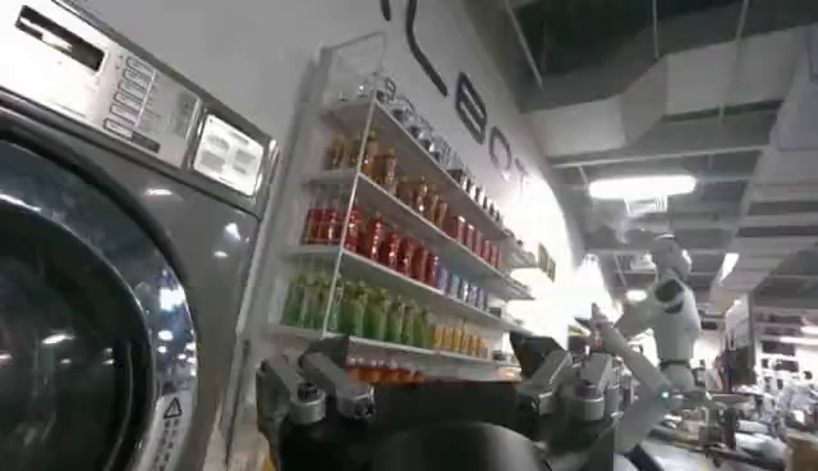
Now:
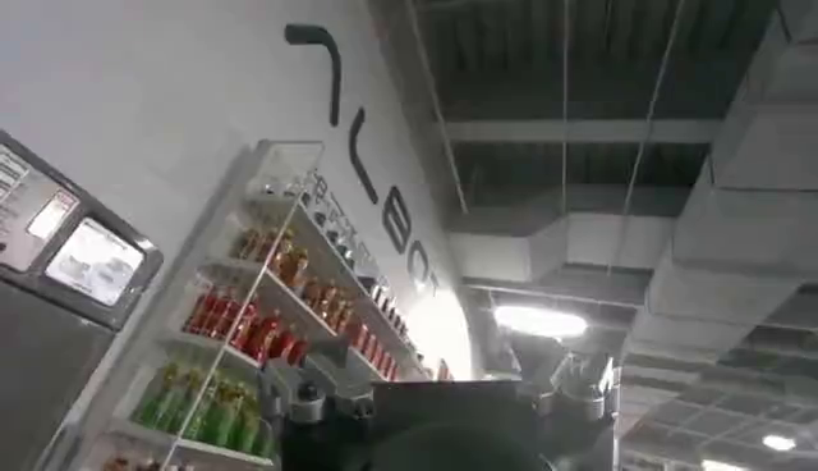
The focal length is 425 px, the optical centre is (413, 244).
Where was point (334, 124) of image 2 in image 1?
[387, 18]
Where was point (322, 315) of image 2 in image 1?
[420, 211]
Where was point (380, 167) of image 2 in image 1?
[442, 54]
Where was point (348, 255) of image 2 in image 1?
[432, 149]
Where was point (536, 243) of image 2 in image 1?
[627, 102]
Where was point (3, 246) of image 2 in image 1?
[158, 145]
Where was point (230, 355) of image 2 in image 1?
[348, 257]
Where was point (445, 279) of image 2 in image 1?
[530, 163]
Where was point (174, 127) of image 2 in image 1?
[241, 54]
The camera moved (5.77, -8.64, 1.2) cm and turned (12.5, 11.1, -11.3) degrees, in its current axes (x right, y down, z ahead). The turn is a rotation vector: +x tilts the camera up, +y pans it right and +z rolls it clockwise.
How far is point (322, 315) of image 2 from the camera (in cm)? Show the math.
Same point in image 1: (420, 211)
Lens distortion: small
Without the rotation = (420, 211) rotated by (-12.5, -11.1, 11.3) degrees = (334, 298)
Disparity in y = 298 − 315 = -17 px
Pixels from centre = 298 − 244 = 54 px
Depth = (focal length × move down − pixels from centre × move ahead) ÷ disparity = (425 × (-8.64) − 54 × 1.2) ÷ (-17) = (-3672 − 64.8) ÷ (-17) = -3736.8 ÷ (-17) = 219.8 cm
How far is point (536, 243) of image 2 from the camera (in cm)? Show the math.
Same point in image 1: (627, 102)
Lens distortion: small
Without the rotation = (627, 102) rotated by (-12.5, -11.1, 11.3) degrees = (539, 237)
Disparity in y = 237 − 243 = -6 px, too small to triangulate
Depth ≈ 489.9 cm
